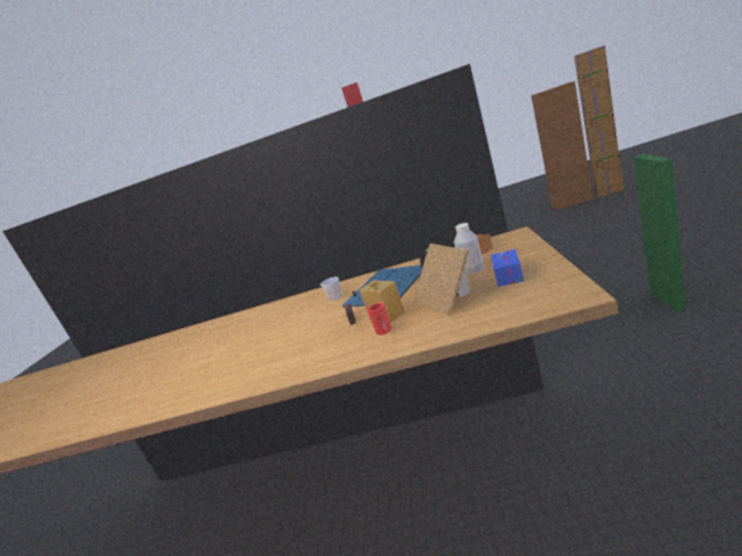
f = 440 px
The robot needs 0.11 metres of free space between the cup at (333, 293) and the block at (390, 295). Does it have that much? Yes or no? Yes.
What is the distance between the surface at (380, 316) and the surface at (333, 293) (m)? 0.32 metres.
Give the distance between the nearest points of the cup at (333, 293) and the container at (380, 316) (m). 0.27 metres.
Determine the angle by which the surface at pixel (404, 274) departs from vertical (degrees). 88°.
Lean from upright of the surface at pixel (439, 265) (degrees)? 38°.
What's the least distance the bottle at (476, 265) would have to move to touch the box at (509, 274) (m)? 0.04 metres.
